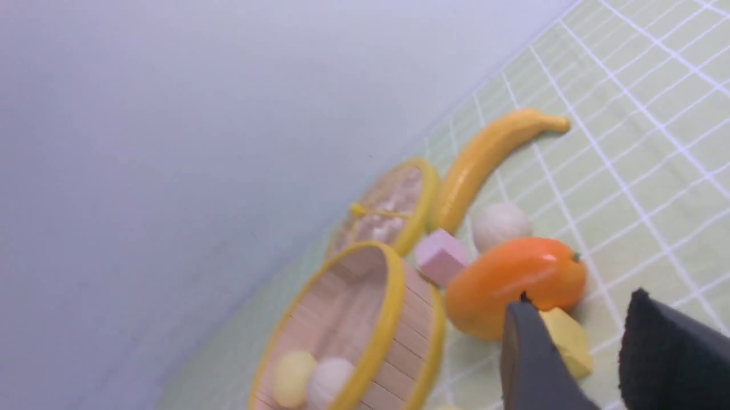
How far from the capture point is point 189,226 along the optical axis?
88.0 cm

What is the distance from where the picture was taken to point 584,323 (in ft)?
1.14

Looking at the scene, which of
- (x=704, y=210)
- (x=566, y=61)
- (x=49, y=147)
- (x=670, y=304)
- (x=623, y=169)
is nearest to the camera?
(x=670, y=304)

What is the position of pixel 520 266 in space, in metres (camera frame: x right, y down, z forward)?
(0.098, 0.035, 0.352)

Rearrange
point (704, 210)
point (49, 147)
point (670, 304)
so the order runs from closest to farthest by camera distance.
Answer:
point (670, 304) → point (704, 210) → point (49, 147)

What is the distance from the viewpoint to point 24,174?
822 mm

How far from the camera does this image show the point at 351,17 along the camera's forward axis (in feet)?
2.28

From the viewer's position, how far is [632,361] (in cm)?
10.8

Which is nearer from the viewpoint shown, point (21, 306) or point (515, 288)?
point (515, 288)

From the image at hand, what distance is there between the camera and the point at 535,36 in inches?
27.70

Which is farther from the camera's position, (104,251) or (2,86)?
(104,251)

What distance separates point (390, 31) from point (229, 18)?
0.22 metres

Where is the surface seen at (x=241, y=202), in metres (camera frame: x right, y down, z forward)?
(-0.224, -0.020, 0.861)

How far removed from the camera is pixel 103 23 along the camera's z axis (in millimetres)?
699

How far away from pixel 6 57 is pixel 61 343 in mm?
554

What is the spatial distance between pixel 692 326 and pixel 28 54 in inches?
33.99

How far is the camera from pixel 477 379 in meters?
0.40

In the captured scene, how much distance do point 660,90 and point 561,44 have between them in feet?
0.73

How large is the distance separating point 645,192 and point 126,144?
0.72 metres

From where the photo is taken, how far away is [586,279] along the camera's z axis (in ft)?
1.14

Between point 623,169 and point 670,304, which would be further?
point 623,169

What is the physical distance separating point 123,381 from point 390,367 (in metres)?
0.86

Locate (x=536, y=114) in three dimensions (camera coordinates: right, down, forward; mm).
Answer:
(163, -102, 525)
